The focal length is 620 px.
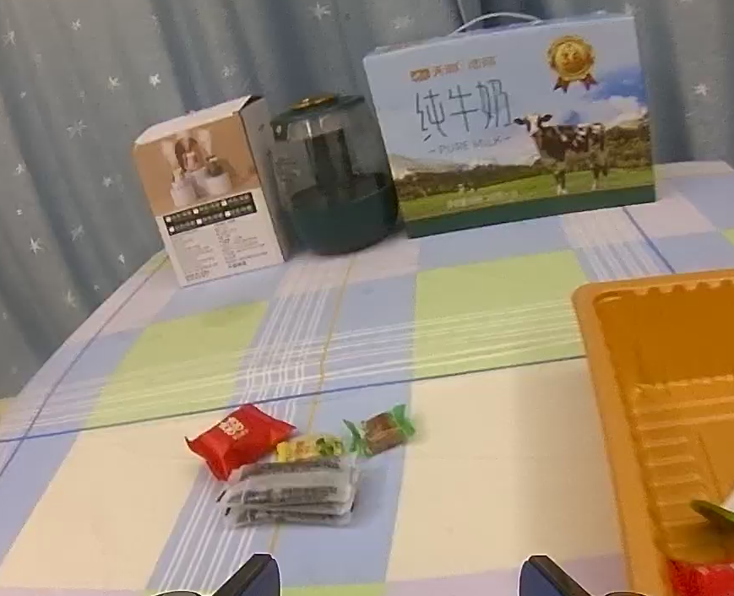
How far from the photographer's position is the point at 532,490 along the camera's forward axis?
1.073 ft

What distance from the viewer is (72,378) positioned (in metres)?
0.611

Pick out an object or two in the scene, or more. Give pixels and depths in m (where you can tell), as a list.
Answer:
- green-ended candy (381,430): 0.389 m
- blue milk carton box (512,125): 0.621 m
- beige box (214,205): 0.697 m
- red packet (239,439): 0.403 m
- orange tray (613,374)
- dark green jar (334,176): 0.676 m

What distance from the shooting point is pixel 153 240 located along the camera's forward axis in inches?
39.26

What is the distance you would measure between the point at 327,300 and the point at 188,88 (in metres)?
0.468

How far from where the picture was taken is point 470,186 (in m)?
0.654

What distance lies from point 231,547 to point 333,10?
75.1 centimetres

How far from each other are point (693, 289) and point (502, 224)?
316 millimetres

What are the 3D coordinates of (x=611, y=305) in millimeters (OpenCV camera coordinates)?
(148, 1, 367)

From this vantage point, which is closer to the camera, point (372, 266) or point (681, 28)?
point (372, 266)

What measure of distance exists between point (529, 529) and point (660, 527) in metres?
0.069

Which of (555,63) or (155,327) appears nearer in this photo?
(555,63)

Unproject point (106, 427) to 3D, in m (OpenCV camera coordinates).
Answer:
(-0.226, 0.104, 0.508)

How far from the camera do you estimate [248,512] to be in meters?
0.358

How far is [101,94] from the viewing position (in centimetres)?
87.9

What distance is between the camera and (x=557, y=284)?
520mm

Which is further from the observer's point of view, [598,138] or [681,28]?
[681,28]

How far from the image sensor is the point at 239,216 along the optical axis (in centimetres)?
70.0
